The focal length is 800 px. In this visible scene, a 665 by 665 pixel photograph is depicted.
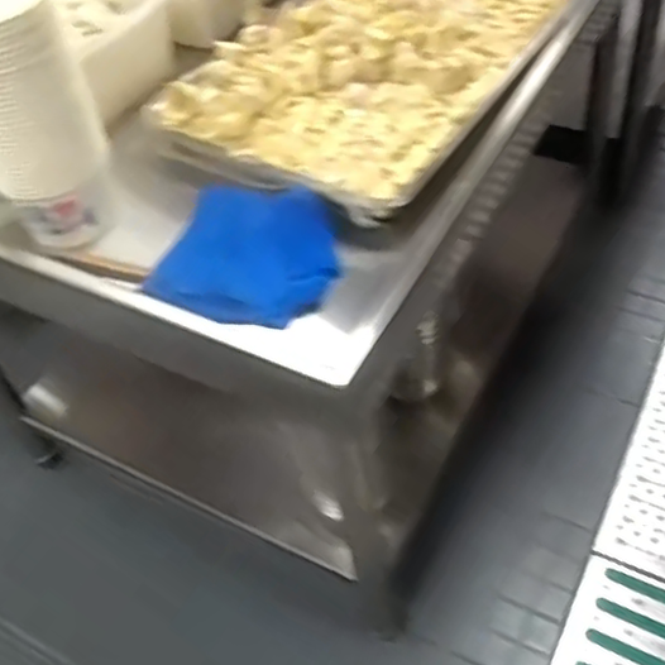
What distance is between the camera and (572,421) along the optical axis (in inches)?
62.37

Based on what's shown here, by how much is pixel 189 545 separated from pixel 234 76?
849 mm

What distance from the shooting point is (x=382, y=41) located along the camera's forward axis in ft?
3.328

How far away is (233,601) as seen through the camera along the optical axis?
56.85 inches

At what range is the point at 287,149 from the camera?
0.941 m

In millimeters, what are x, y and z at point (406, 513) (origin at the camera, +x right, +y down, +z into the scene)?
(127, 307, 1390)

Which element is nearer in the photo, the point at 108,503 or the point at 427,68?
the point at 427,68

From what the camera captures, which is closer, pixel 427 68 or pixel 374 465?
pixel 427 68

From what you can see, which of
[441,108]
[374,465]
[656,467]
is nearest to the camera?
[656,467]

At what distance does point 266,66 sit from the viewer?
3.561 ft

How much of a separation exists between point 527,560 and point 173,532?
634mm

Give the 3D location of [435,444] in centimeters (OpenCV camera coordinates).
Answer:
(18.3, 19.6, 142.8)

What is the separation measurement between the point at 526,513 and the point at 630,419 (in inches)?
12.53

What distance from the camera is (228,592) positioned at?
4.759ft

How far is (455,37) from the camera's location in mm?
1066

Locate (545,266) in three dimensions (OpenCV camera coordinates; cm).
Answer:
(48.0, -14.9, 177.7)

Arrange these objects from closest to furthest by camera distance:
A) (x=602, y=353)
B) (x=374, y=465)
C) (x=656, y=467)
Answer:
(x=656, y=467), (x=374, y=465), (x=602, y=353)

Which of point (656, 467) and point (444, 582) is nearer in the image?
point (656, 467)

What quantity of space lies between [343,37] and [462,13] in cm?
22.6

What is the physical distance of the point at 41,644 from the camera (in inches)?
57.80

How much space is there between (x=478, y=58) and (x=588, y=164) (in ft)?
2.953

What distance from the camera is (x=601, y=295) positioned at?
177.0cm

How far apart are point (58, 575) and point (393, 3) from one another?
116.0 cm
